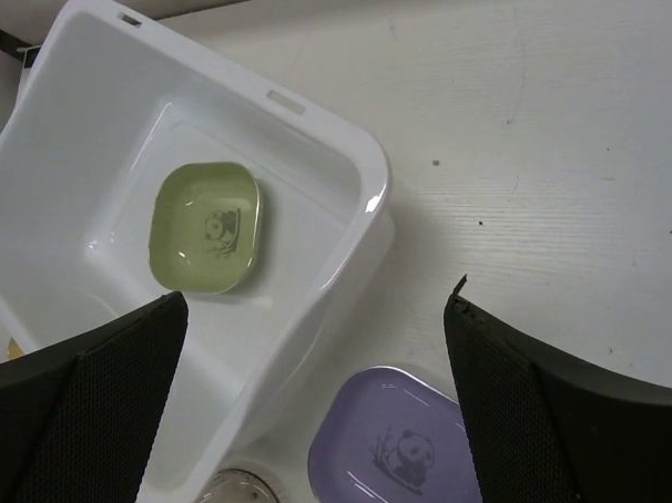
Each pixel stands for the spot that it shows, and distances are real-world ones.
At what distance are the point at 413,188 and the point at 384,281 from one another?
0.094 meters

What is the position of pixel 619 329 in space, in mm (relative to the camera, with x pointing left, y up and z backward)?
(-223, -61, -339)

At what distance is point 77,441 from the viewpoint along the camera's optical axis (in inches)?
3.36

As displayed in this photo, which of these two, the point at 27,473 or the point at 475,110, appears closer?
the point at 27,473

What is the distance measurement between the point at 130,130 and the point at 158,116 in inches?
1.53

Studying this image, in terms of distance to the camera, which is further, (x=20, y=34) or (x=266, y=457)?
(x=20, y=34)

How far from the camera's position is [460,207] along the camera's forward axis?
401 mm

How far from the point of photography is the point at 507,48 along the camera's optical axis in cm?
40.6

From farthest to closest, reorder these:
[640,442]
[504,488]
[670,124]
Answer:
1. [670,124]
2. [504,488]
3. [640,442]

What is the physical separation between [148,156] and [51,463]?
552 millimetres

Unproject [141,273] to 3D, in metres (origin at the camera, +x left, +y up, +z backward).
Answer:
(0.245, -0.027, -0.543)

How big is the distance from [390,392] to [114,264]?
0.395 metres

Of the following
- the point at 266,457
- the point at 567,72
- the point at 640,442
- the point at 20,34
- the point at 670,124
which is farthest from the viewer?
the point at 20,34

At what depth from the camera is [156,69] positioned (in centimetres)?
45.1

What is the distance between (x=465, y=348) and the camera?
126 mm

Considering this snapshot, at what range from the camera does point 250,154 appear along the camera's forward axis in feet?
1.636

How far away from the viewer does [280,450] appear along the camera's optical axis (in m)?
0.434

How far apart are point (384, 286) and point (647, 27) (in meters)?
0.313

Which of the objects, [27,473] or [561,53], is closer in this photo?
[27,473]

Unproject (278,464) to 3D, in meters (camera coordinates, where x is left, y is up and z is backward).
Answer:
(0.057, -0.215, -0.433)

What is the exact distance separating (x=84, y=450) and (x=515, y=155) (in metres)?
0.390

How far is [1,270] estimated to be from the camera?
0.459 metres

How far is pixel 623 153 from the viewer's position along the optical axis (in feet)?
1.167
